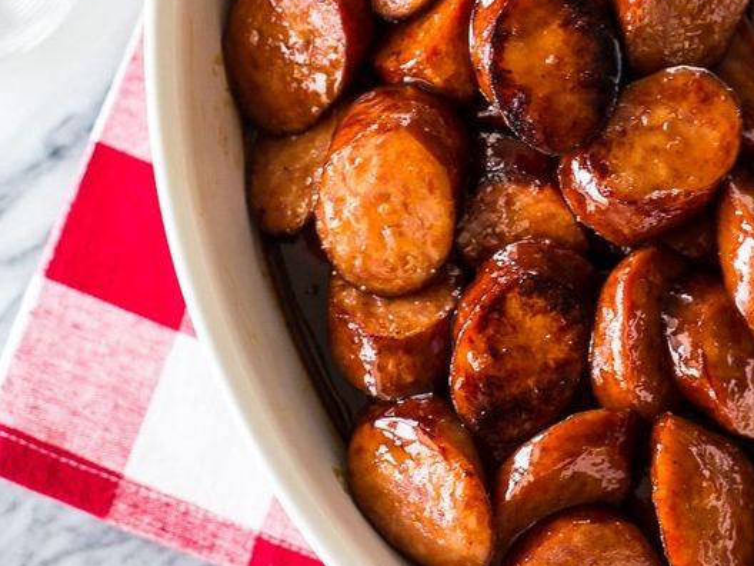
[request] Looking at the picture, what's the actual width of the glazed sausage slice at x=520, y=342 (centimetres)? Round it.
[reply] 3 cm.
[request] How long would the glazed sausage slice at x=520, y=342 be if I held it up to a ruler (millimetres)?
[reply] 42 mm.
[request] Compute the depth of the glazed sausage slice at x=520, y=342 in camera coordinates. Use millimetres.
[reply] 454 mm.
